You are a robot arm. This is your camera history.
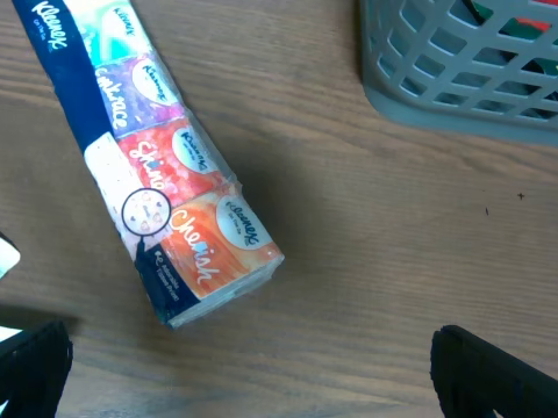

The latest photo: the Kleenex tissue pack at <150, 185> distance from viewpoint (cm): 21
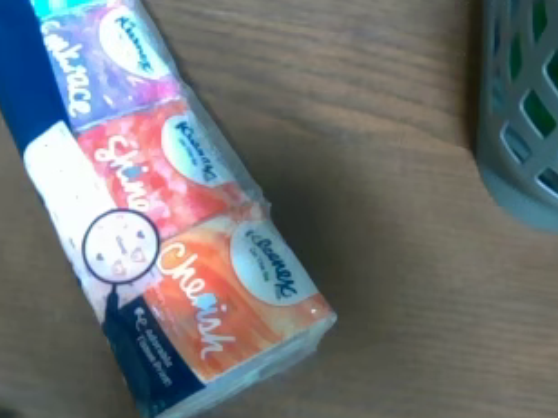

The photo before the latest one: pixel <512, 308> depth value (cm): 29
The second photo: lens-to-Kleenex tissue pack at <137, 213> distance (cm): 21
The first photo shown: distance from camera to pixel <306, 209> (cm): 28
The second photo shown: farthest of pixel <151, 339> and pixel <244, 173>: pixel <244, 173>
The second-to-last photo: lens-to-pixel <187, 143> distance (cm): 22
